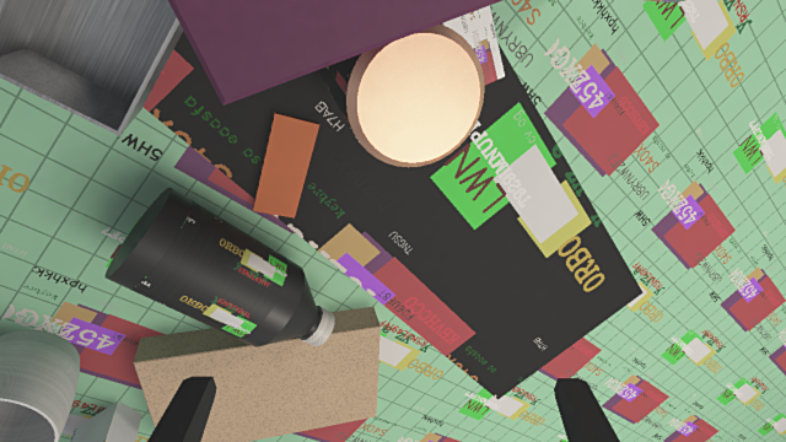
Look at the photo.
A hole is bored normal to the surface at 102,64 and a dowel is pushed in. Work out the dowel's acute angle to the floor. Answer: Approximately 90°.
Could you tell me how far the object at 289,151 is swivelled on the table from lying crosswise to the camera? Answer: Approximately 71°.
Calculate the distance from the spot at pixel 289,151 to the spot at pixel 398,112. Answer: Approximately 139 millimetres.
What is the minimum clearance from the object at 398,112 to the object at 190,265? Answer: Approximately 112 millimetres.
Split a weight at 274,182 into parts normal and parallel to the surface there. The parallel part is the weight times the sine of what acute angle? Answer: Approximately 0°.
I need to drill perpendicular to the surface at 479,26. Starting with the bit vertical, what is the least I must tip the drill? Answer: Approximately 0°.
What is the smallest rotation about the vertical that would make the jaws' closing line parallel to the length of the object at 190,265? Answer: Approximately 45°.
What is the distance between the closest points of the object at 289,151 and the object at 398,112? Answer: Approximately 23 millimetres.
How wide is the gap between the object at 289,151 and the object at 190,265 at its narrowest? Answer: Approximately 17 millimetres.
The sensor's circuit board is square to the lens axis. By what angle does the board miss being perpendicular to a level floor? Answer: Approximately 57°.
